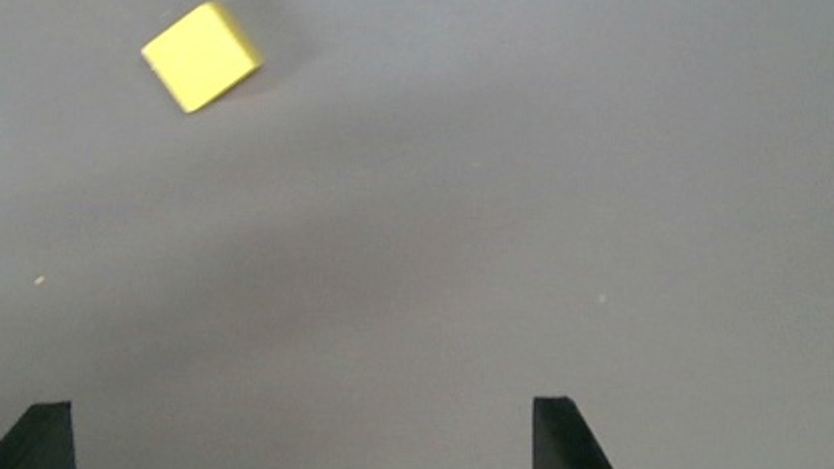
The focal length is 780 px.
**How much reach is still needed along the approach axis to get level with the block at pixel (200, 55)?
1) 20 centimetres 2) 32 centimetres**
2

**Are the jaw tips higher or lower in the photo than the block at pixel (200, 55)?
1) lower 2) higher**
1

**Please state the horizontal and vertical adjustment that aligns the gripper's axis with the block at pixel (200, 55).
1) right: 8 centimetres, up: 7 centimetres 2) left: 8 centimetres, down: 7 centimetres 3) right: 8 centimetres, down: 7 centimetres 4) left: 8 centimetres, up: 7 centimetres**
4

